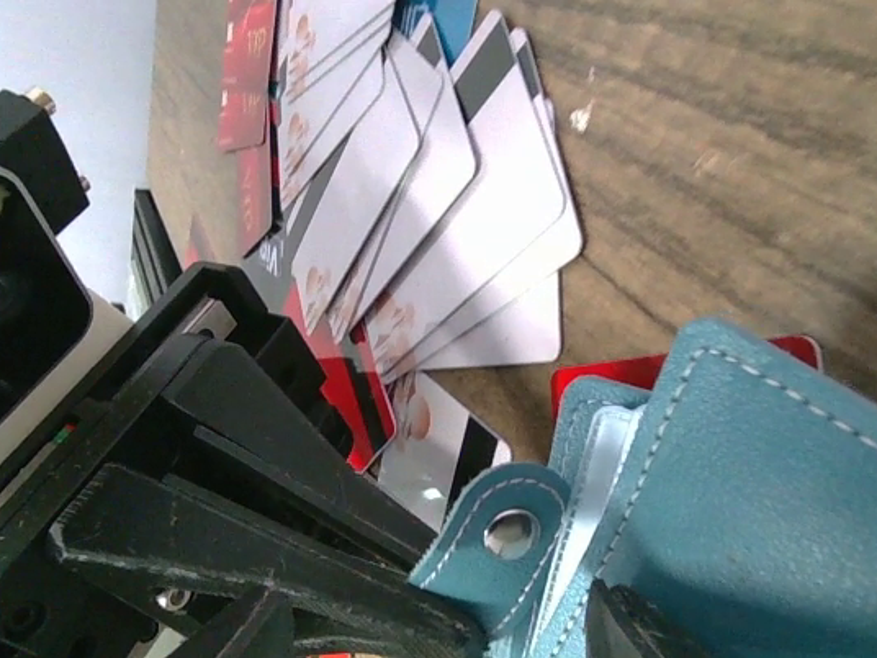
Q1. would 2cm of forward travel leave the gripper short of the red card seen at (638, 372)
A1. Yes

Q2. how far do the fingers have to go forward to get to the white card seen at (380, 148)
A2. 12.3cm in the pointing direction.

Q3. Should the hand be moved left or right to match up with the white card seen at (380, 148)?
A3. Looks like left.

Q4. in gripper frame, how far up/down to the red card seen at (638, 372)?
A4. Move the gripper 2.8cm up.

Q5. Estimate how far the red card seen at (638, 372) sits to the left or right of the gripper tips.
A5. Estimate: 3.4cm right.

